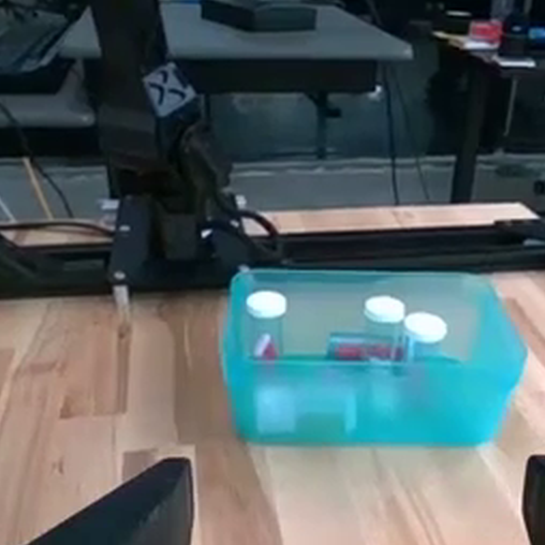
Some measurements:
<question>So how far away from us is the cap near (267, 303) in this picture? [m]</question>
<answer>I'd say 0.463 m.</answer>
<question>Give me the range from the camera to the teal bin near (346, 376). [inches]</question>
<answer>Maybe 16.0 in.</answer>
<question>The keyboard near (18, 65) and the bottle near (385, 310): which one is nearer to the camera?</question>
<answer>It's the bottle.</answer>
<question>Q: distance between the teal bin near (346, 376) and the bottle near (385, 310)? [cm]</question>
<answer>Approximately 6.9 cm.</answer>
